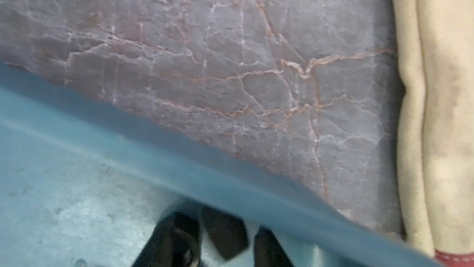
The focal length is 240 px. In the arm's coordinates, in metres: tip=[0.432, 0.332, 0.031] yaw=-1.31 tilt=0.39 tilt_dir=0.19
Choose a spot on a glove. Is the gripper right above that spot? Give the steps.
Glove: pixel (473, 83)
Spot straight below the gripper: (210, 235)
Error right in the image: about 0.104 m
Error up in the image: about 0.060 m
Image right, in the arm's axes = (cos(yaw), sin(yaw)) = (cos(-1.31), sin(-1.31)) = (0.258, -0.966)
Image up, in the arm's axes = (-sin(yaw), cos(yaw)) = (0.966, 0.258)
Move = error right * image right + error up * image up = 0.104 * (0.258, -0.966) + 0.060 * (0.966, 0.258) = (0.085, -0.085) m
Goal = tip + move = (0.432, 0.332) + (0.085, -0.085) = (0.517, 0.247) m
Length of the move = sqrt(0.085^2 + (-0.085)^2) = 0.120 m
Lined up (within 0.02 m)? 0.120 >= 0.02, so no
